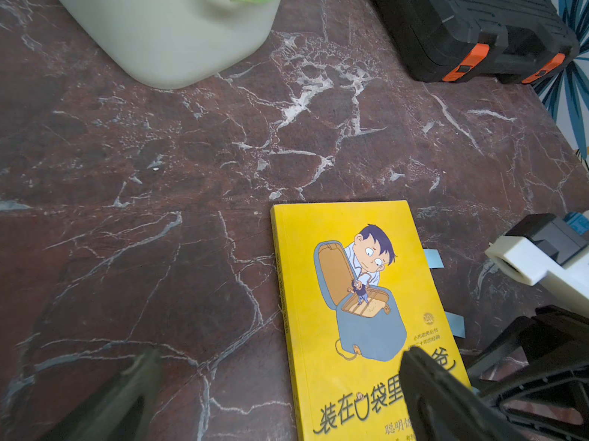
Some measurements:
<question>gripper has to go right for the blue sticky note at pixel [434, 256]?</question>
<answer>yes</answer>
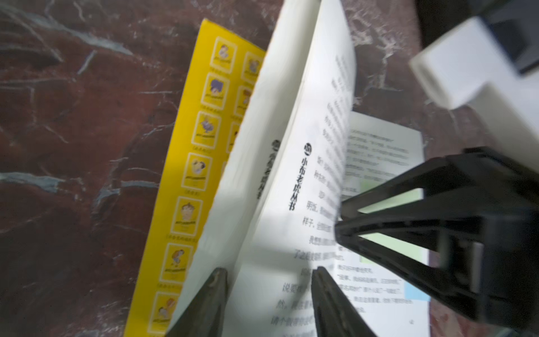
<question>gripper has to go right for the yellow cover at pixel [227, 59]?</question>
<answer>no</answer>
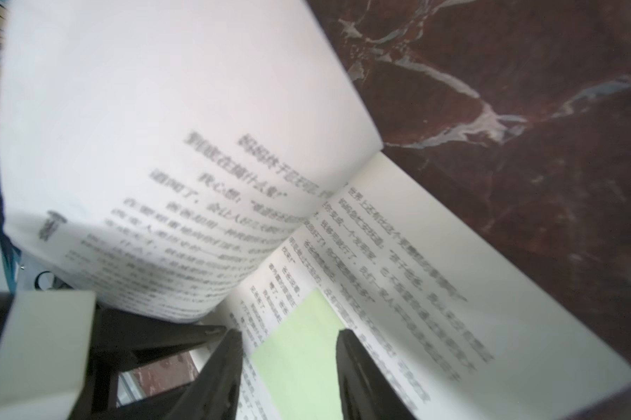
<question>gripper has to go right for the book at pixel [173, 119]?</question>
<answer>no</answer>
